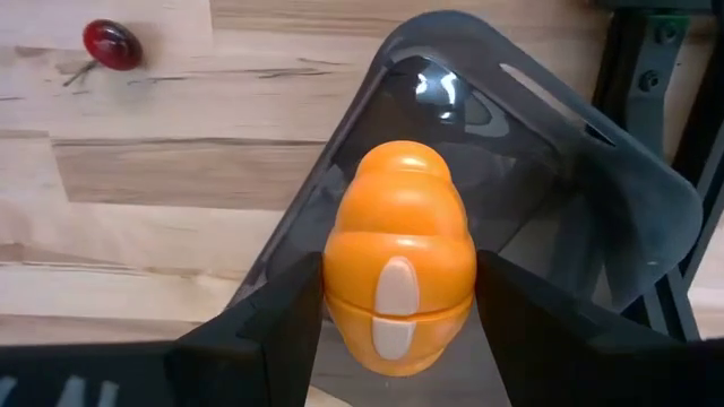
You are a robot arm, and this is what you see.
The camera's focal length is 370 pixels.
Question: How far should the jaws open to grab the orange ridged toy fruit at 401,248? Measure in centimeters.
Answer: The estimated width of the orange ridged toy fruit at 401,248 is 3.9 centimeters.

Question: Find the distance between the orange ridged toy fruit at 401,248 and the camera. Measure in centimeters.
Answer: The camera is separated from the orange ridged toy fruit at 401,248 by 8.8 centimeters.

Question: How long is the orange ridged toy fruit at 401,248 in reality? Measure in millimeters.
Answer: The physical length of the orange ridged toy fruit at 401,248 comes to roughly 63 millimeters.

